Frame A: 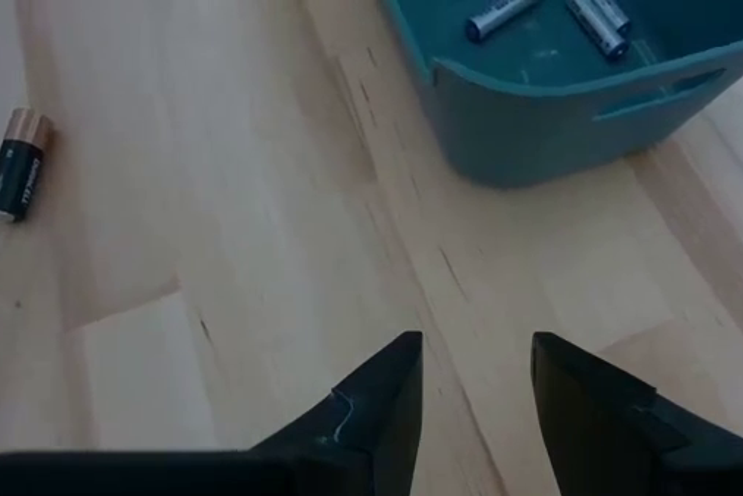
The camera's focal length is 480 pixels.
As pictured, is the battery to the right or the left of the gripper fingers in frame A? left
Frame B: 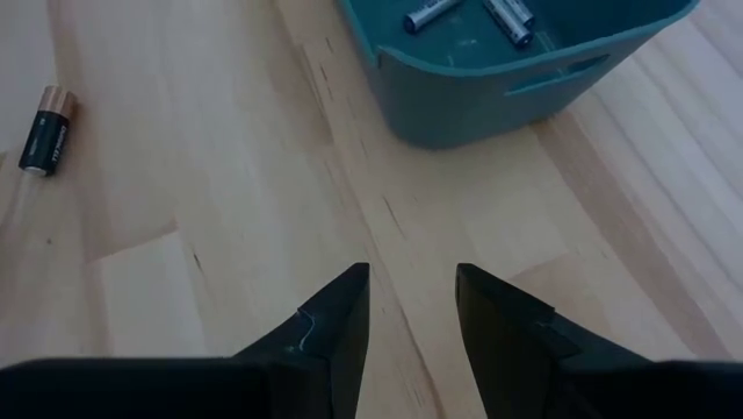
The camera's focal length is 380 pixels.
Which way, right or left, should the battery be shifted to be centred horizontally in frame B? right
